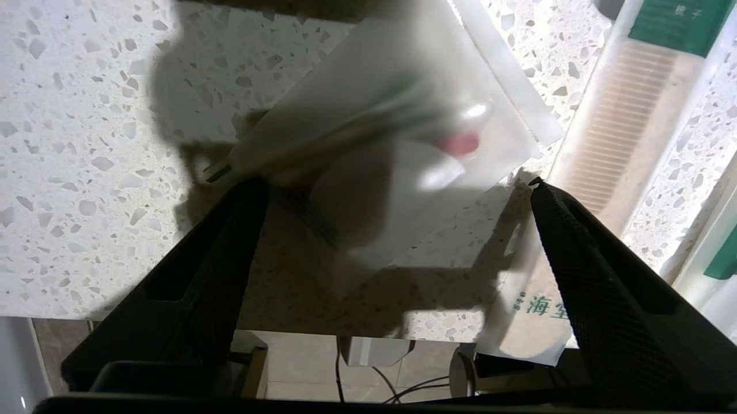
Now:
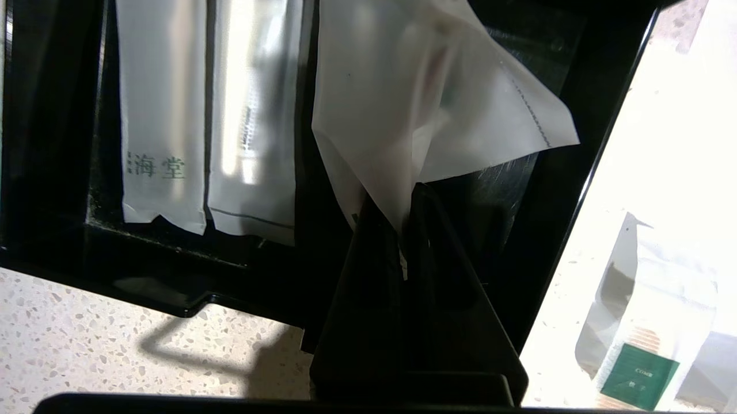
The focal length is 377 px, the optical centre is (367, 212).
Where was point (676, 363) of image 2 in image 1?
out of view
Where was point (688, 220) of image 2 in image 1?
out of view
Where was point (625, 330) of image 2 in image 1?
out of view
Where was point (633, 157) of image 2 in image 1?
out of view
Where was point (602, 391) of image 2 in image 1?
[630, 41]
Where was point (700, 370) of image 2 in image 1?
out of view
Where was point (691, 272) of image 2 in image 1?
out of view
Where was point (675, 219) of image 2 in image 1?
out of view
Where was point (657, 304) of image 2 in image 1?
out of view
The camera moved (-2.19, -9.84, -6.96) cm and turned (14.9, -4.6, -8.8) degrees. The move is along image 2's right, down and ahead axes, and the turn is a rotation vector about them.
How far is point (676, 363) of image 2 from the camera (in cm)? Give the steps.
In image 1: out of view, so can't triangulate
Depth by eye ≈ 18.1 cm
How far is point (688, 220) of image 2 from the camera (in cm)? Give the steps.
In image 1: out of view, so can't triangulate
Depth by eye ≈ 17.2 cm
